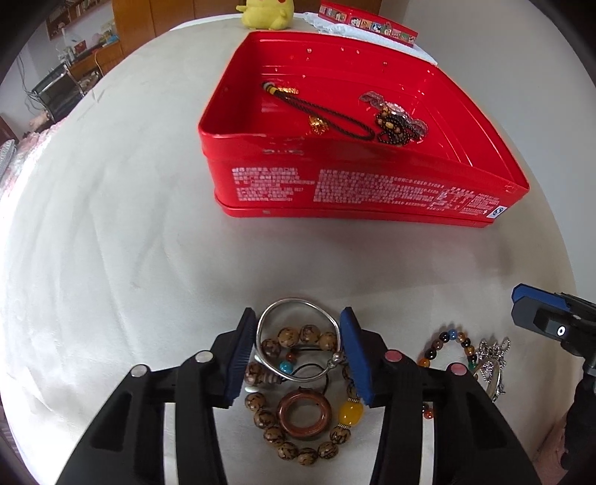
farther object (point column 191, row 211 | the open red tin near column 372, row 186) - Point column 191, row 211.
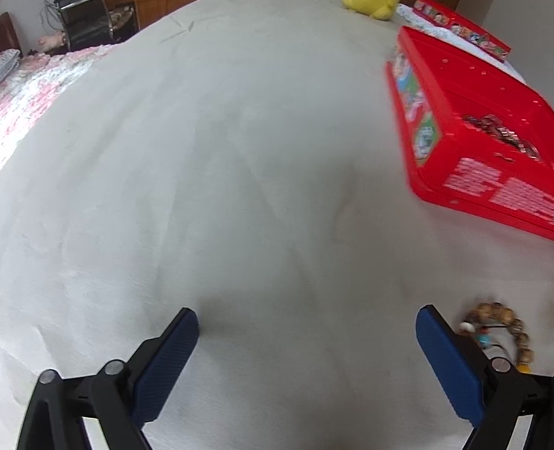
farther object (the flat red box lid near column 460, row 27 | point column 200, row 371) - The flat red box lid near column 460, row 27.
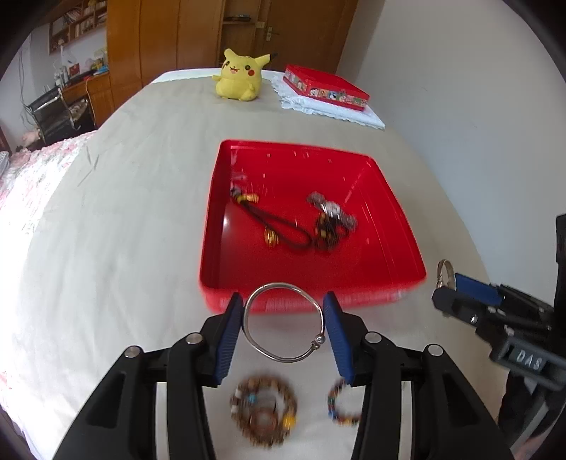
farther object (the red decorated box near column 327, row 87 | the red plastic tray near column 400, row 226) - The red decorated box.
